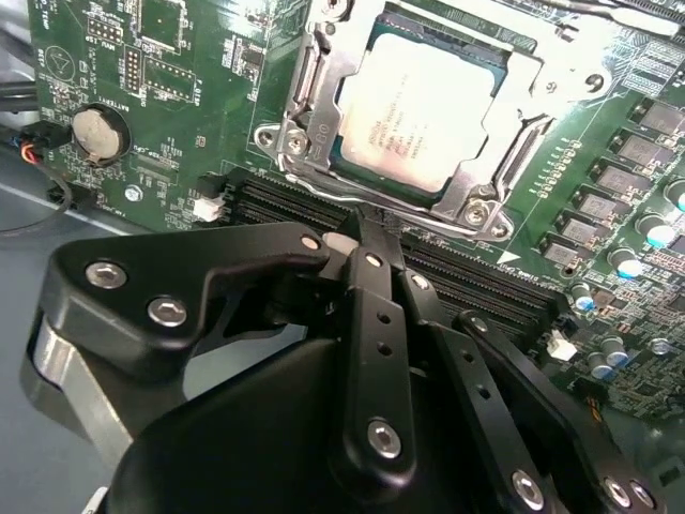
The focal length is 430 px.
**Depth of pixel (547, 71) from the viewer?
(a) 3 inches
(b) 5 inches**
(b) 5 inches

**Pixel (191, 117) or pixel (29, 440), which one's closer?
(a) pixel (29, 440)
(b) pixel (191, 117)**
(a) pixel (29, 440)

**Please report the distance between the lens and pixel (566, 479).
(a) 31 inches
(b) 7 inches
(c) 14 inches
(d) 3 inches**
(d) 3 inches

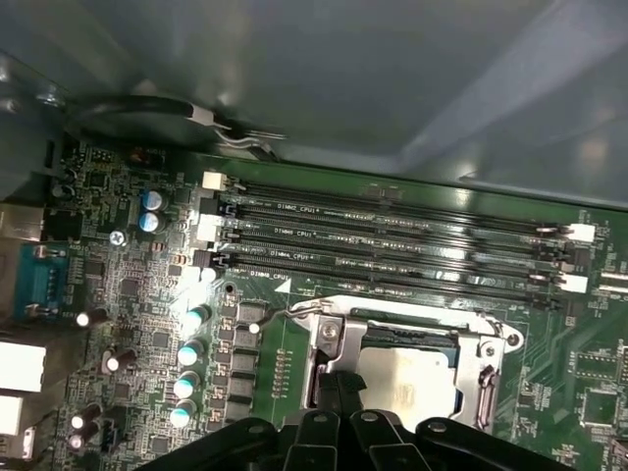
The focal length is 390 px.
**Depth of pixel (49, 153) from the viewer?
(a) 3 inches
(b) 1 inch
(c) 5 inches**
(c) 5 inches

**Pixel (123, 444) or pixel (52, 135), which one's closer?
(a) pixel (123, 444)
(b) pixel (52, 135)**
(b) pixel (52, 135)

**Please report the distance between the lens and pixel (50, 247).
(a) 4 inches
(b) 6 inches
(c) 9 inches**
(b) 6 inches

